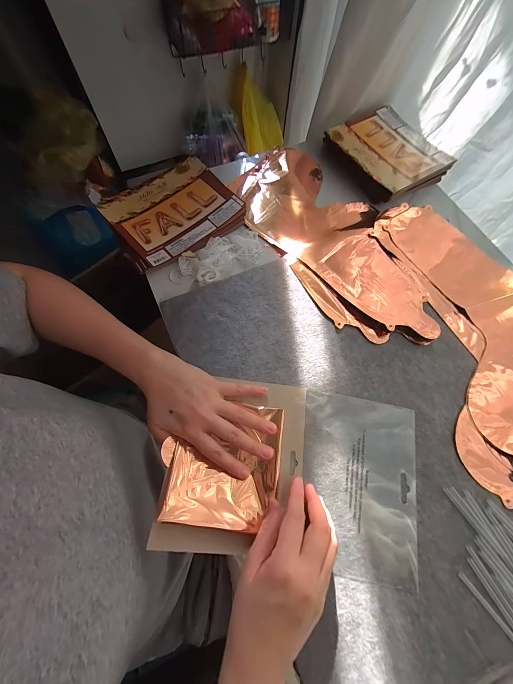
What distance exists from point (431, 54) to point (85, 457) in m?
0.852

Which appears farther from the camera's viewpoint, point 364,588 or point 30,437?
point 364,588

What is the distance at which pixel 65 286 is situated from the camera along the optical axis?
34.1 cm

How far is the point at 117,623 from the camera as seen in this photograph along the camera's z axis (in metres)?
0.208

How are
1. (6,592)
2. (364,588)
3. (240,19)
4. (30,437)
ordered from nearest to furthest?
(6,592) → (30,437) → (364,588) → (240,19)

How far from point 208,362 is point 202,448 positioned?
0.375ft

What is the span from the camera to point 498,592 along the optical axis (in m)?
0.285

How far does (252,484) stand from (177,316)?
0.830ft

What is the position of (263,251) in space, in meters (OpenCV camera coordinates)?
(0.012, -0.156, 0.440)

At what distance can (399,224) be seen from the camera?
468 mm

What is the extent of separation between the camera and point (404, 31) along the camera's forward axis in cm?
40.3

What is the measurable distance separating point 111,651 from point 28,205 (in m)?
1.130

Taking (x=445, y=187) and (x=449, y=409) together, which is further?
(x=445, y=187)

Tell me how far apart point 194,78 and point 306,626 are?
1237mm

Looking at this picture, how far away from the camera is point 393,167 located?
18.83 inches

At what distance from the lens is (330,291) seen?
0.411 metres

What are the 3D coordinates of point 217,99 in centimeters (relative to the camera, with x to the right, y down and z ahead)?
(-14.3, -88.1, 93.0)

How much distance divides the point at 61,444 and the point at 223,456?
0.164 m

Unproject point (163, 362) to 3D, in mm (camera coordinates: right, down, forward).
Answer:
(-117, 26, 323)

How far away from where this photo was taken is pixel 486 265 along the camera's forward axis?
20.01 inches

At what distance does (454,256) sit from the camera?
0.530m

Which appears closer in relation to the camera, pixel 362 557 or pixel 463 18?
pixel 362 557

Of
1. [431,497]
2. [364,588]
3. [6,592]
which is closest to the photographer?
[6,592]
